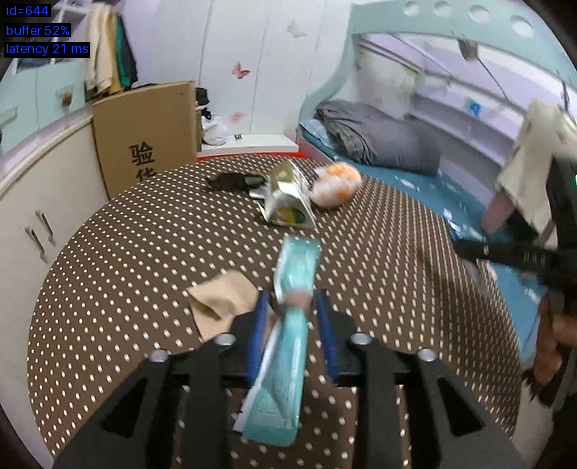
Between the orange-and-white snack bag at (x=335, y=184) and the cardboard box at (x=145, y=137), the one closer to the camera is the orange-and-white snack bag.
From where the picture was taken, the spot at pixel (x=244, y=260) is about 193mm away.
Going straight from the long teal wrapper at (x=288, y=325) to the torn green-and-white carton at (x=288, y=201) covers 134mm.
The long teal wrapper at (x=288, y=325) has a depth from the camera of 110mm.
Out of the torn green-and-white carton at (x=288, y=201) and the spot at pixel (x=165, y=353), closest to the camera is the spot at pixel (x=165, y=353).
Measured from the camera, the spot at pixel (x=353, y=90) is 1494mm away.
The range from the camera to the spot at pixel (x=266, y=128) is 1546mm.
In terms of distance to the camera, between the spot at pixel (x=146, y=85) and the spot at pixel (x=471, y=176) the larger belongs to the spot at pixel (x=471, y=176).
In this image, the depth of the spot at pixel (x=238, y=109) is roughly 1364mm.
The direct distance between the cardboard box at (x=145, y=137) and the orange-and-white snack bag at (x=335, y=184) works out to 856mm.
